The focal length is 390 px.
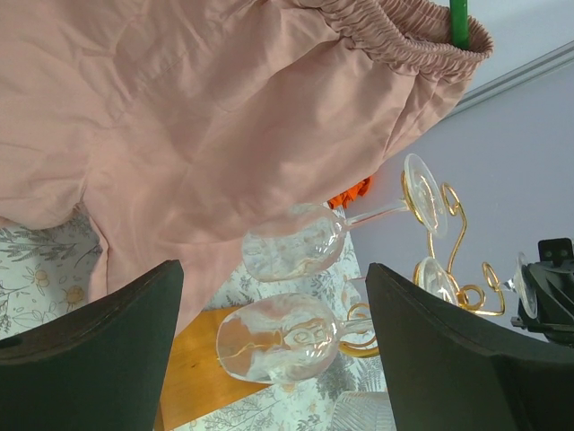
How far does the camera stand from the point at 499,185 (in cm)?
87.3

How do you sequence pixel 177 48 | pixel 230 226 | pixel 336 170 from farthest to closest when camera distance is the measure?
1. pixel 230 226
2. pixel 336 170
3. pixel 177 48

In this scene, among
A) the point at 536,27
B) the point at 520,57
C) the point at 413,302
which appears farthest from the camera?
the point at 520,57

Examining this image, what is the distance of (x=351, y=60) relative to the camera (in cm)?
30.6

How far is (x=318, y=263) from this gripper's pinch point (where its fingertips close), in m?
0.197

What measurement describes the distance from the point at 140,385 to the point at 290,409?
1.815 feet

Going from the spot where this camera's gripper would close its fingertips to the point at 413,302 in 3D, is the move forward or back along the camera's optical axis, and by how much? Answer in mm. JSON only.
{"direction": "back", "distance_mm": 49}

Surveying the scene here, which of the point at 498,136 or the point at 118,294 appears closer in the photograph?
the point at 118,294

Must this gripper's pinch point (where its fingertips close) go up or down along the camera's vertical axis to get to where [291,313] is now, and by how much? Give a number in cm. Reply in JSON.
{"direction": "down", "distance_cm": 5.4}

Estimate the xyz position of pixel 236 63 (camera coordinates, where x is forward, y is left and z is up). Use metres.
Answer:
(0.299, 0.040, 0.118)

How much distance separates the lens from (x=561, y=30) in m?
0.755

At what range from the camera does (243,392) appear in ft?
1.664

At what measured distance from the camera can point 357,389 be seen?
76.6 cm

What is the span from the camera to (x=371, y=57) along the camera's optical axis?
307 mm

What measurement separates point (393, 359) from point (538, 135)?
0.913 metres

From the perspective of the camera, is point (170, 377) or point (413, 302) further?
point (170, 377)

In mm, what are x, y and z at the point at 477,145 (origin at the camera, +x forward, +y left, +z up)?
(907, -447, 163)

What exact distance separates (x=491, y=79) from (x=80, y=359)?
100.0cm

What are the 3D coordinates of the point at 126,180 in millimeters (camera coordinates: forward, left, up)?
(387, 162, 36)

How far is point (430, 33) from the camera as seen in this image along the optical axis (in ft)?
1.018

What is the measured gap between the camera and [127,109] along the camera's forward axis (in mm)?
338

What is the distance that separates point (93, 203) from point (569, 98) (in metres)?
0.930

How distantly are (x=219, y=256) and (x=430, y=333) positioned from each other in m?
0.463

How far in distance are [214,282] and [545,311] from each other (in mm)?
412

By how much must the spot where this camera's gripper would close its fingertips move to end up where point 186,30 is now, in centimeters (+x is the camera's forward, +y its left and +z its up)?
(13.8, 7.0, 15.9)

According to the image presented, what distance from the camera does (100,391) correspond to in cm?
8.1

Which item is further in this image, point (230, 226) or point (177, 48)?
point (230, 226)
